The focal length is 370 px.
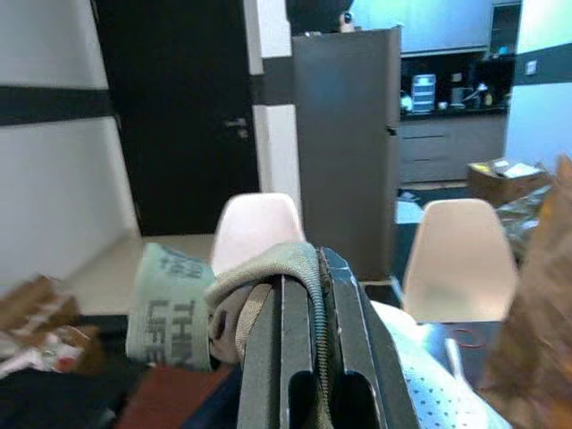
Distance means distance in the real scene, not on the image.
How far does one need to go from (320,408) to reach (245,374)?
17 millimetres

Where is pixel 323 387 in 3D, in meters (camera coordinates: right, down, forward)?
(0.007, 0.036, 0.075)

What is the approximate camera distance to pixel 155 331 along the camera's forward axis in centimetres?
13.5

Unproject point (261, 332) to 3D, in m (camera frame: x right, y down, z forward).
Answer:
(-0.006, 0.025, 0.077)

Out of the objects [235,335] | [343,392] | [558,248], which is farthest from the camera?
[558,248]

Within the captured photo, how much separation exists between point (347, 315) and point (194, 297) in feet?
0.251

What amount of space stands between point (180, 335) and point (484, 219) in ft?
3.580

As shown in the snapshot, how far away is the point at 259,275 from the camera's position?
0.101 metres

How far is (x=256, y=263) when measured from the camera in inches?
4.09

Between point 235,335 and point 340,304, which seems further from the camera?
point 235,335

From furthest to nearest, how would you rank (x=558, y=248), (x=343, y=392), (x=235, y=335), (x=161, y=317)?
(x=558, y=248), (x=161, y=317), (x=235, y=335), (x=343, y=392)

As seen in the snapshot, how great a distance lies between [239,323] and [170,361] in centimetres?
4.6

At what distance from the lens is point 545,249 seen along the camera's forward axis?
0.353 m

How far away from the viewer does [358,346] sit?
71mm

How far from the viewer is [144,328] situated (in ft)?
0.446

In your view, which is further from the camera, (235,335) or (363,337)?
(235,335)

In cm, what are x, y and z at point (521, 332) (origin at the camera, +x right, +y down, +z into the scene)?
(23.4, 12.0, 36.7)

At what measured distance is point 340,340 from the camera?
2.82 inches

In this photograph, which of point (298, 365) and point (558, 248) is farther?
point (558, 248)

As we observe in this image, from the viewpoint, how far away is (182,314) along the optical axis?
13.5 cm

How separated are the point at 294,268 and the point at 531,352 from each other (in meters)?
0.367

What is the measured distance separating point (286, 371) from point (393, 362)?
0.068 feet

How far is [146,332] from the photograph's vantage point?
13.6 cm
